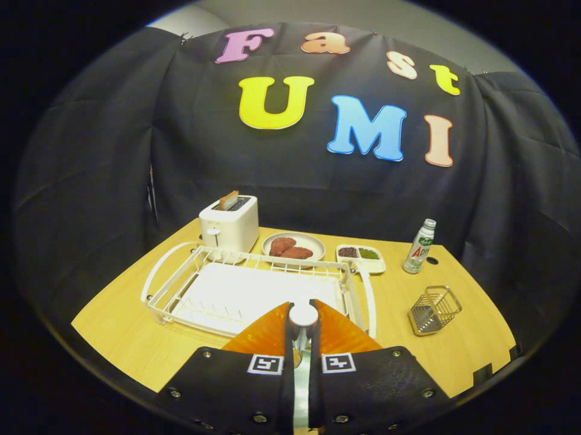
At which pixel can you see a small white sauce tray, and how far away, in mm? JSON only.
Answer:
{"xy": [360, 257], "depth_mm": 602}

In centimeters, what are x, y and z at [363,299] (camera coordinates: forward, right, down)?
(42.4, 17.7, 23.1)

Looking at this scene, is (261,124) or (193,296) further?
(261,124)

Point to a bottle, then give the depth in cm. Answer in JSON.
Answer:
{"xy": [419, 246], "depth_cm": 49.7}

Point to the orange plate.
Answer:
(341, 335)

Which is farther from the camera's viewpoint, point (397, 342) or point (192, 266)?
point (192, 266)

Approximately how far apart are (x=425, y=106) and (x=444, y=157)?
31.8 cm

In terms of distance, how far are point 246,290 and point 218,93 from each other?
902 mm

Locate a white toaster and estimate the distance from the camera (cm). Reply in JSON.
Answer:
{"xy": [229, 225], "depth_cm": 47.5}

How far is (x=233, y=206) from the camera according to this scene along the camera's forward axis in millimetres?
571

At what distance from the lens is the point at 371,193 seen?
0.825 m

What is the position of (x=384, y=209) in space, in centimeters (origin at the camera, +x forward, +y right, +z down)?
(84.5, 43.4, -4.7)

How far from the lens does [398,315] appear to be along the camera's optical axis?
36.2 centimetres

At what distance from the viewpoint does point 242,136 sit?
0.755 metres

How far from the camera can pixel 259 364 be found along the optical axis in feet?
0.184

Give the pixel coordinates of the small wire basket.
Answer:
[434,310]

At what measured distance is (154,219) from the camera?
0.866 metres

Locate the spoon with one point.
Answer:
[303,316]

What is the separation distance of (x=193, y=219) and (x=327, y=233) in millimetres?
607

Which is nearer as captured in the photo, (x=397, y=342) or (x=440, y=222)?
(x=397, y=342)

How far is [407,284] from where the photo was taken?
0.479 meters

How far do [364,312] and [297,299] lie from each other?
0.520 ft

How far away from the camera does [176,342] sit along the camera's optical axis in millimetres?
248
